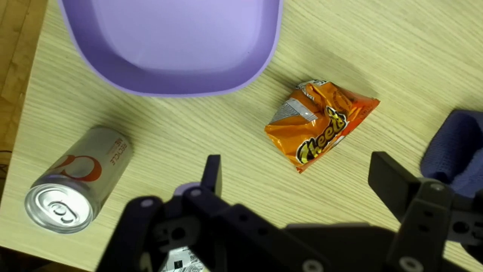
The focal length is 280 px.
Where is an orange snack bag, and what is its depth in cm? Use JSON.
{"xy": [320, 124], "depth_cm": 24.5}
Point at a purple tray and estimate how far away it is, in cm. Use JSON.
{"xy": [181, 41], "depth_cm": 27.0}
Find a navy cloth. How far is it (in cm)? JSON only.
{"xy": [453, 147], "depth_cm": 32.2}
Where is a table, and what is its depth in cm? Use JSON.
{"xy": [233, 132], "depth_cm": 31.9}
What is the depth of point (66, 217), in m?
0.232
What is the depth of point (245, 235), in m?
0.084
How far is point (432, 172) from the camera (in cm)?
33.1
